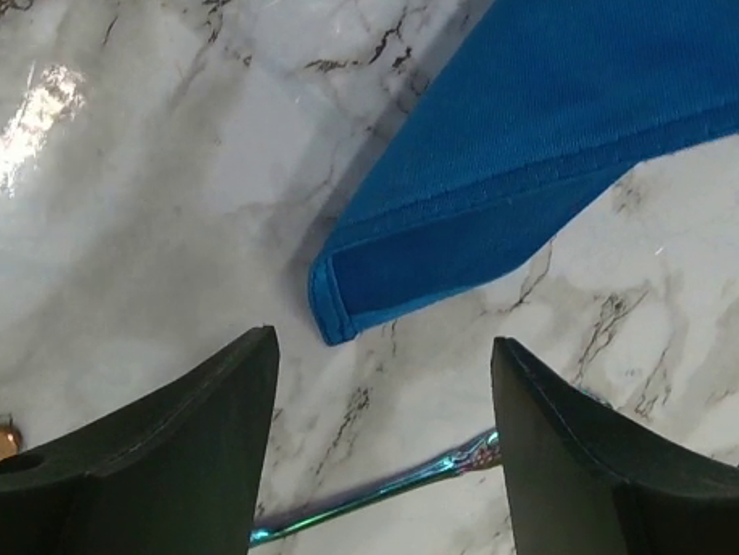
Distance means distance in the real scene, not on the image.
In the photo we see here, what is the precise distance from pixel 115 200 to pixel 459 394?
0.391 feet

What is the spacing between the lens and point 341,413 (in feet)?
0.64

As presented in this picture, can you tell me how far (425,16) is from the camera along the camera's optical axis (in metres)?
0.17

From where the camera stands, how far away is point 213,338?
17.7cm

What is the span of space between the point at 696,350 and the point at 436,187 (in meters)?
0.16

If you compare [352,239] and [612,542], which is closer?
[612,542]

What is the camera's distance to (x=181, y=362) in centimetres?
17.6

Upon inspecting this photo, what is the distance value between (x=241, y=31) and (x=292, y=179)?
3.9 cm

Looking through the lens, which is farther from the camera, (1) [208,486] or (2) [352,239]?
(2) [352,239]

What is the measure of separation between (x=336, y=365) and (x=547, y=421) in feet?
0.35

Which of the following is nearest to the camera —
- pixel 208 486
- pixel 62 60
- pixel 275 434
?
pixel 208 486

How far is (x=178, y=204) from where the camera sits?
6.44 inches

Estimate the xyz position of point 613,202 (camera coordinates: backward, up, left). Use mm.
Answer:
(-205, 25, -81)

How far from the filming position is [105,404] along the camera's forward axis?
0.567ft

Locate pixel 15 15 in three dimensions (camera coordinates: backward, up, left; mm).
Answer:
(-141, 58, 78)

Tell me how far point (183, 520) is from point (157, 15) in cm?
11.4

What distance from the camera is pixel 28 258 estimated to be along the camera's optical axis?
0.514ft

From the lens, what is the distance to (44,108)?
0.15 metres

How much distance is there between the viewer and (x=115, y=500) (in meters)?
0.07

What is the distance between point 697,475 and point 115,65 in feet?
0.48

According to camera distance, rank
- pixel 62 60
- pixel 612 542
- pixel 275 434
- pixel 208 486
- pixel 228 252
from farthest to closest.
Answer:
pixel 275 434
pixel 228 252
pixel 62 60
pixel 208 486
pixel 612 542

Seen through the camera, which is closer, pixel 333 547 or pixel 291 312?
pixel 291 312

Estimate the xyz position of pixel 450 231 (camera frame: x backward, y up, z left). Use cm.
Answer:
(-17.8, 1.3, -2.3)
